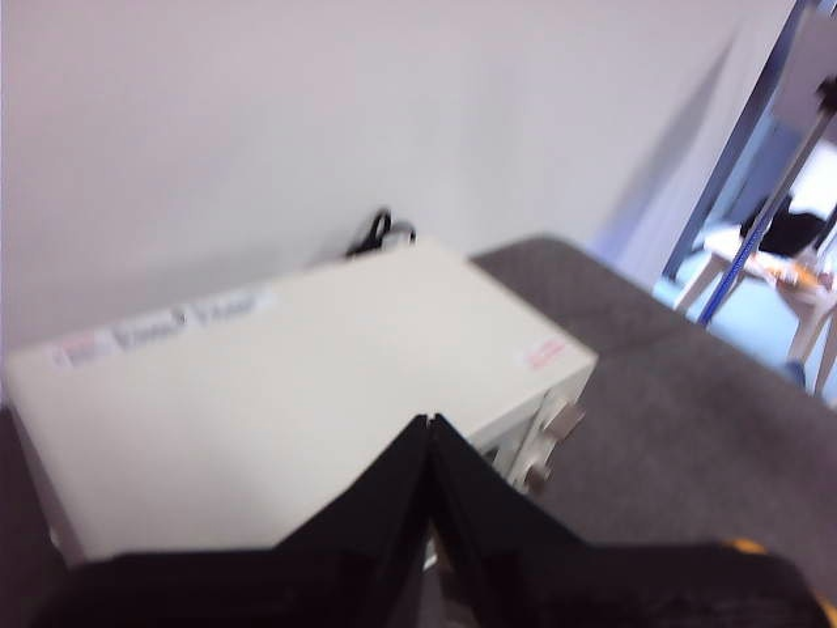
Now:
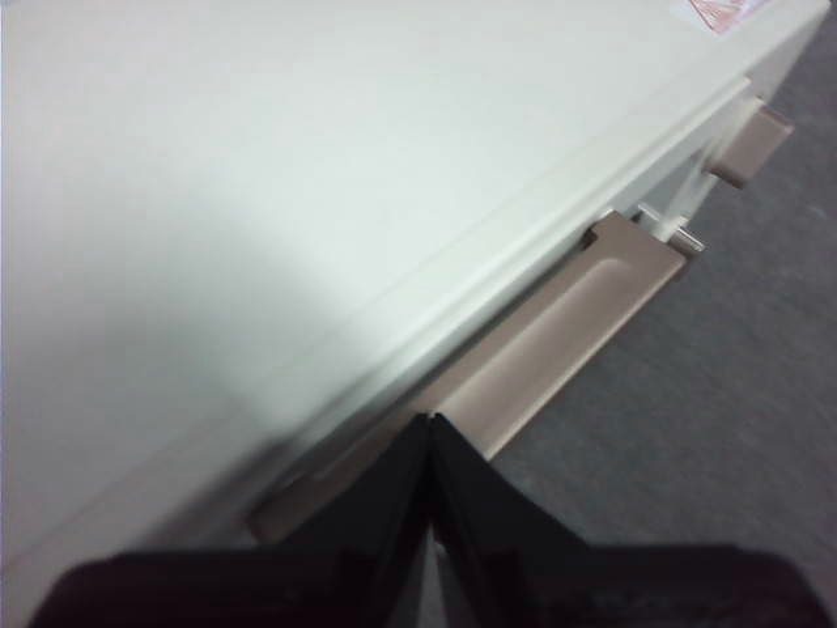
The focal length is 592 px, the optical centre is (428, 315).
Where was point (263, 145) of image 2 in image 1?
[326, 407]
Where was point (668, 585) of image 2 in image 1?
on the gripper
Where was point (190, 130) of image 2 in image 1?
[295, 396]
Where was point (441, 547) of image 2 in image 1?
on the gripper
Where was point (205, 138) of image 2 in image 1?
[302, 401]
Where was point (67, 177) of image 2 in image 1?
[242, 411]
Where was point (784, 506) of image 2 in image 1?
out of view
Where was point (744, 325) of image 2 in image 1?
[591, 541]
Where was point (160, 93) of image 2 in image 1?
[284, 378]
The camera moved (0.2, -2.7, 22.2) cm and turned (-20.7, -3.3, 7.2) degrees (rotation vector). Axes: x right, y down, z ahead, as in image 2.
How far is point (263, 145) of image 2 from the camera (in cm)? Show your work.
Match in image 1: (326, 407)
Lens distortion: small
Without the rotation = (326, 407) rotated by (20.7, 3.3, -7.2) degrees = (359, 201)
Disparity in x = 359 - 263 = 96 px
Pixels from centre = 359 - 428 = -69 px
Depth = (focal length * move right - pixels from centre * move ahead) / disparity = (592 * 0.2 - (-69) * 22.2) / 96 = (118.4 - (-1531.8)) / 96 = 1650.2 / 96 = 17.2 cm
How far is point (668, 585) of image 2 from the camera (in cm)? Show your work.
Match in image 1: it moves with the camera, so can't triangulate
Estimated depth: about 5.2 cm
